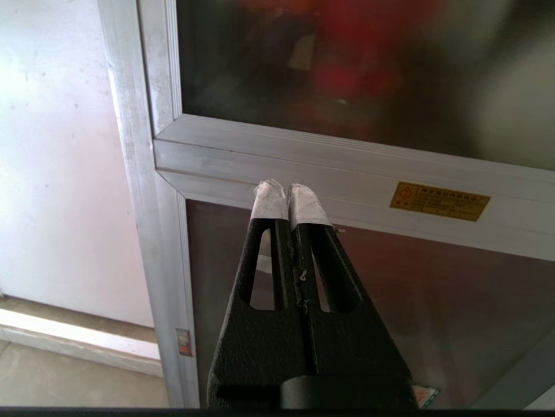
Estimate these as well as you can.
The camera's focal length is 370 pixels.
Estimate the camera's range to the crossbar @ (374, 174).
40.9 cm.
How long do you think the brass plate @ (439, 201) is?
9.8 cm.
